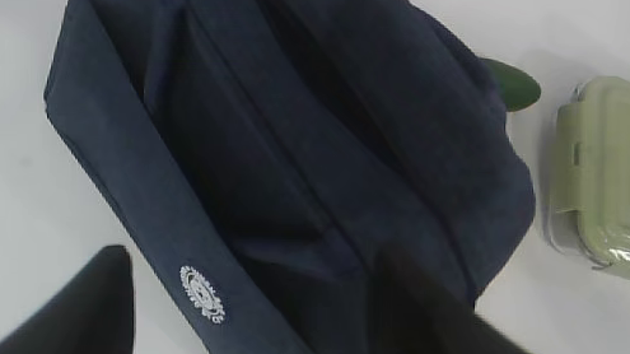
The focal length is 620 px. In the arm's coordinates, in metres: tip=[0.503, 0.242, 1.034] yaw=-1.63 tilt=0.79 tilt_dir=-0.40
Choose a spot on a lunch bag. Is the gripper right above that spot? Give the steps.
Lunch bag: pixel (279, 120)
Where the gripper would land: (95, 339)
Error right in the picture: about 0.035 m
Error up in the picture: about 0.066 m
Picture right, in the arm's axes = (cos(yaw), sin(yaw)) = (cos(-1.63), sin(-1.63)) = (-0.059, -0.998)
Picture up, in the arm's axes = (-sin(yaw), cos(yaw)) = (0.998, -0.059)
Move = error right * picture right + error up * picture up = 0.035 * (-0.059, -0.998) + 0.066 * (0.998, -0.059) = (0.064, -0.039) m
New position = tip + move = (0.503, 0.242) + (0.064, -0.039) = (0.567, 0.203) m
Length of the move = sqrt(0.064^2 + (-0.039)^2) = 0.075 m
Lined up (within 0.02 m)? 0.075 >= 0.02, so no
